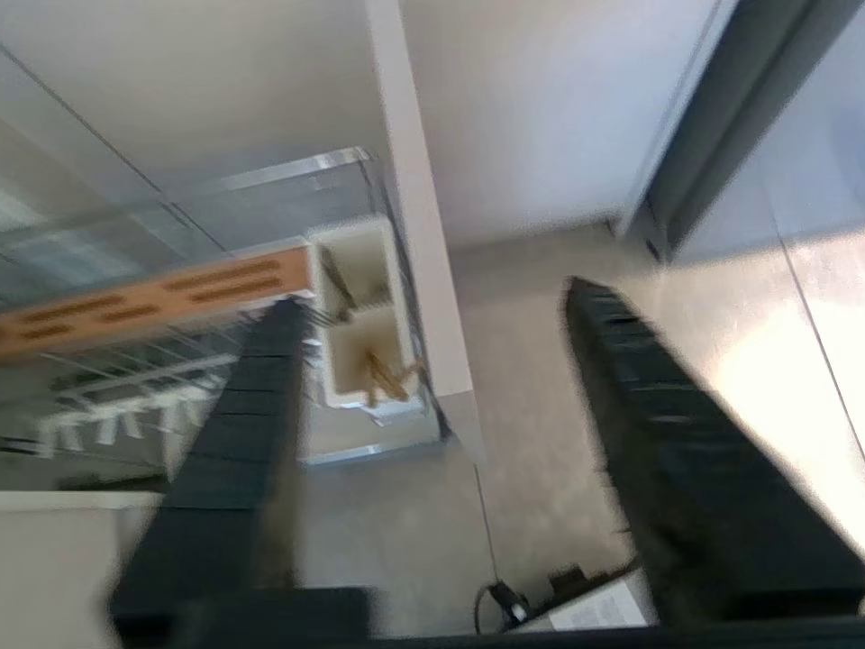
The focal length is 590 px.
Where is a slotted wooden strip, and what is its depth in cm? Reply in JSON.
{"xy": [141, 302], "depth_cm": 54.4}
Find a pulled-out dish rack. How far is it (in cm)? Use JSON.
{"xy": [178, 378], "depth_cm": 61.4}
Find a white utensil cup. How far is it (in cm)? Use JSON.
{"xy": [363, 333], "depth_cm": 49.5}
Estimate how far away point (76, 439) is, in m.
0.619
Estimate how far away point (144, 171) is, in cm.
67.0
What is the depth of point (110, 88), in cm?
55.0
